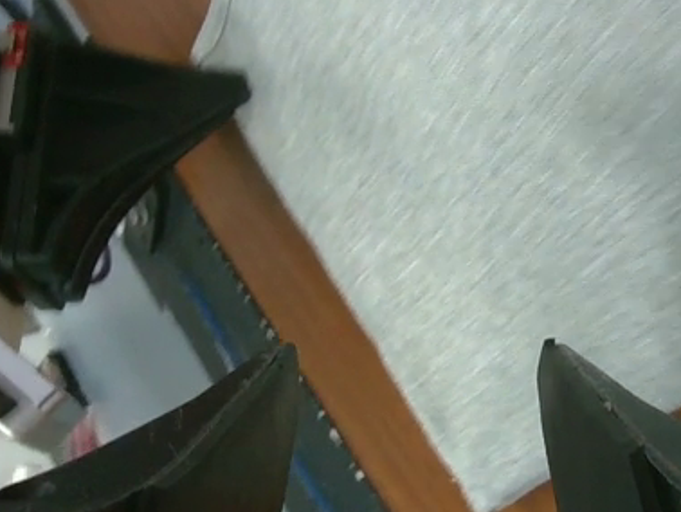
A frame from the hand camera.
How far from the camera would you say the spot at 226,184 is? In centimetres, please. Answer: 39 centimetres.
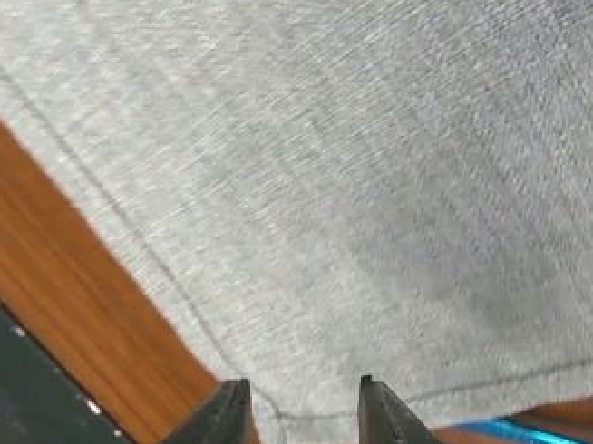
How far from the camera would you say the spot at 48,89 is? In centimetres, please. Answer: 18 centimetres.
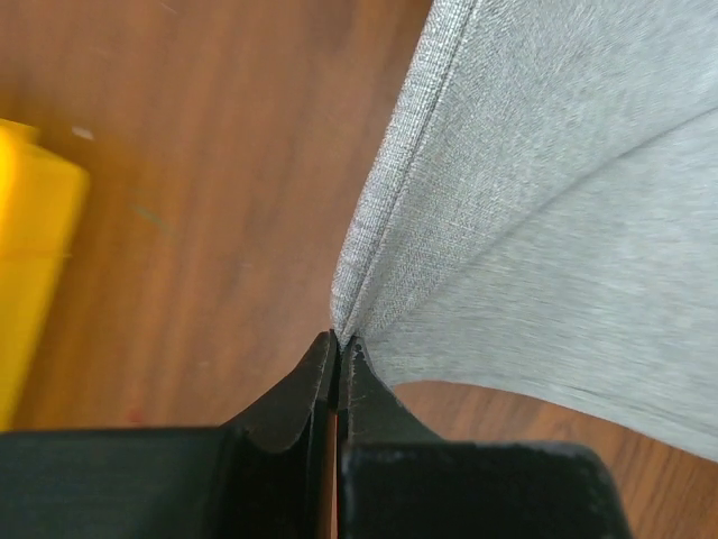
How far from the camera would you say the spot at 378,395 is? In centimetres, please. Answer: 9 centimetres.
